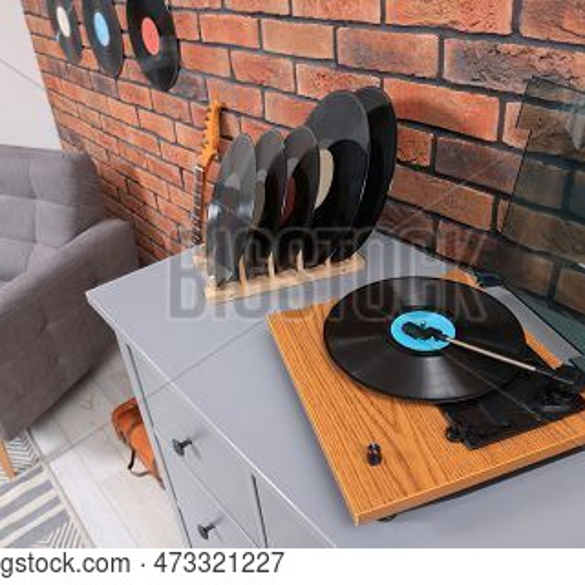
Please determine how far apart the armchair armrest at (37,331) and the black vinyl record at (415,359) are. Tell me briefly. Approximately 1.3 m.
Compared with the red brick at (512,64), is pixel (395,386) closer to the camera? Yes
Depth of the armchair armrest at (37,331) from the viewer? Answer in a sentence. The armchair armrest at (37,331) sits about 1.8 m away.
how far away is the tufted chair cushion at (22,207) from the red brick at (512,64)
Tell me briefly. ~1.7 m
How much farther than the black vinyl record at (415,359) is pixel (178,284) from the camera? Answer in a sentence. It's 0.3 m farther away.
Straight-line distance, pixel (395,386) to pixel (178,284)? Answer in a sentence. My estimate is 0.5 m.
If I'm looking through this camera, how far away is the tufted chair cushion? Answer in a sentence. That's 2.2 m.
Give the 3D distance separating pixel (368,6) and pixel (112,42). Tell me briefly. Approximately 1.0 m.
